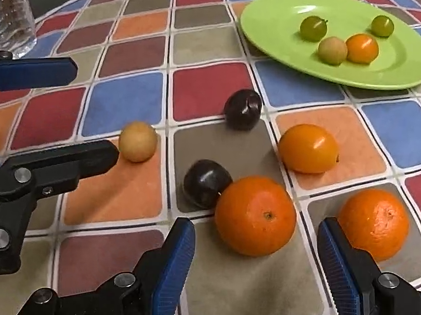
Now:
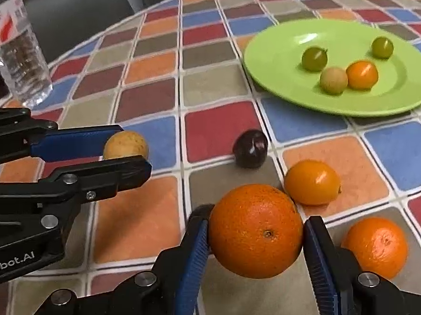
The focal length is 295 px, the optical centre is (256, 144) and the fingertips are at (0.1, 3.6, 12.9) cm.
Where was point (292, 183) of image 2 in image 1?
[287, 148]
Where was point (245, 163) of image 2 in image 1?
[236, 124]
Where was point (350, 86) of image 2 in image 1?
[348, 58]
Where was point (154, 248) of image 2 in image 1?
[132, 209]
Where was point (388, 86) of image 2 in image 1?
[387, 63]
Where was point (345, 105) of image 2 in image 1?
[344, 75]
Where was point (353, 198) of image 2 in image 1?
[349, 170]
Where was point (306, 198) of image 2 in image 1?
[301, 165]
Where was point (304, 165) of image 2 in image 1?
[300, 130]
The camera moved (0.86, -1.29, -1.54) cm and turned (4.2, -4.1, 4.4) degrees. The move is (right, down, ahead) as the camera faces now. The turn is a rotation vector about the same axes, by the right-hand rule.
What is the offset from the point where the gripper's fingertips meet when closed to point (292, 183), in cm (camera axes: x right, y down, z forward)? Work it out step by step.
In image 1: (287, 148)
Lens distortion: small
With the camera's turn undone = (287, 148) rotated by (-4.2, 4.1, -4.4) degrees = (310, 167)
Shift in x = 310 - 292 = 18 px
Pixels from centre = 310 - 256 = 54 px
Depth = (focal length * move right - pixels from centre * move ahead) / shift = (295 * 0.86 - 54 * (-1.54)) / 18 = (253.7 - (-83.16)) / 18 = 336.86 / 18 = 18.7 cm
Right of the camera = (x - centre x) * depth / focal length = (292 - 256) * 18.7 / 295 = 2.3 cm
Down from the camera = (y - centre y) * depth / focal length = (183 - 144) * 18.7 / 295 = 2.5 cm
Offset = (right, down, depth) - fingertips = (2.3, 2.5, 18.7) - (0.1, 3.6, 12.9) = (2.2, -1.1, 5.8) cm
Between the fingers? no
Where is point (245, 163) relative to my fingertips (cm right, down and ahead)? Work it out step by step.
In image 1: (236, 124)
Lens distortion: small
With the camera's turn undone = (236, 124) rotated by (-4.2, 4.1, -4.4) degrees = (257, 146)
Shift in y = 146 - 163 = -17 px
Pixels from centre = 146 - 144 = 2 px
Depth = (focal length * move down - pixels from centre * move ahead) / shift = (295 * (-1.29) - 2 * (-1.54)) / (-17) = (-380.55 - (-3.08)) / (-17) = -377.47 / (-17) = 22.2 cm
Right of the camera = (x - centre x) * depth / focal length = (245 - 256) * 22.2 / 295 = -0.8 cm
Down from the camera = (y - centre y) * depth / focal length = (163 - 144) * 22.2 / 295 = 1.4 cm
Offset = (right, down, depth) - fingertips = (-0.8, 1.4, 22.2) - (0.1, 3.6, 12.9) = (-0.9, -2.2, 9.3) cm
Between the fingers? no
